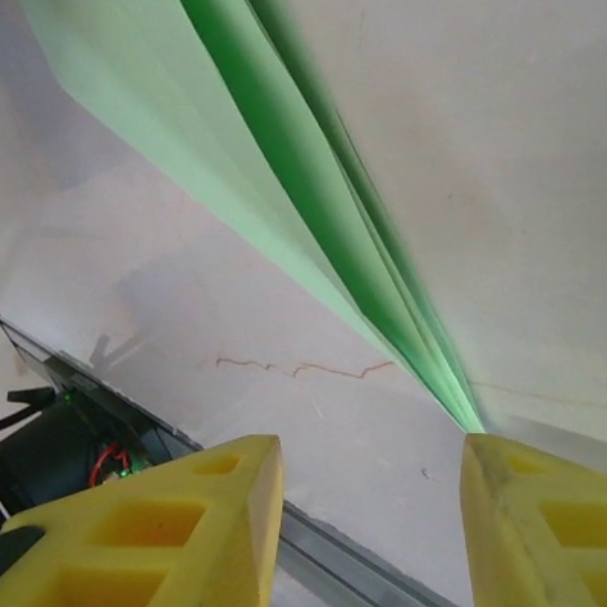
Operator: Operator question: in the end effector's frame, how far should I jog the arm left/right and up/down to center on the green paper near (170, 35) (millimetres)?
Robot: left by 38mm, up by 58mm
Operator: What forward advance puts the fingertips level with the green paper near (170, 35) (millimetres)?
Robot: roughly 49mm
